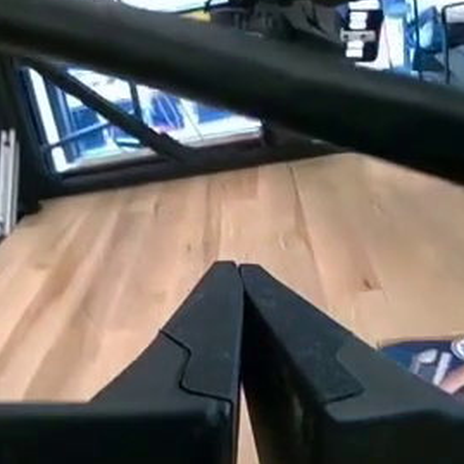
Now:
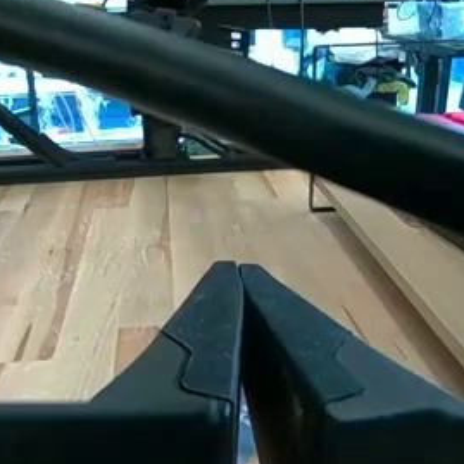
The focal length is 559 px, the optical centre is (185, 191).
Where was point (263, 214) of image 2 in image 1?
[402, 192]
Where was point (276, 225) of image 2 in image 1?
[420, 201]
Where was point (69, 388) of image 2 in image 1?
hidden
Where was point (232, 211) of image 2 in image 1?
[366, 191]
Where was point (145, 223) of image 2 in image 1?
[277, 211]
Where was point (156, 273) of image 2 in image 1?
[298, 260]
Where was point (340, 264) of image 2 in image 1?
out of view
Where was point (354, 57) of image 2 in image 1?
out of view
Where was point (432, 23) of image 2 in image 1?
out of view
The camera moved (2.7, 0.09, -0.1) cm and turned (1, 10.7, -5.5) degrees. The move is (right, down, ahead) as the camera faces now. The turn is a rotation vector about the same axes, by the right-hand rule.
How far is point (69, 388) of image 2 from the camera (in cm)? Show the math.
Same point in image 1: hidden, so can't triangulate
Depth ≈ 36.2 cm
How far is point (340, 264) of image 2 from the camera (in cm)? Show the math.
Same point in image 1: out of view, so can't triangulate
Depth ≈ 50.5 cm
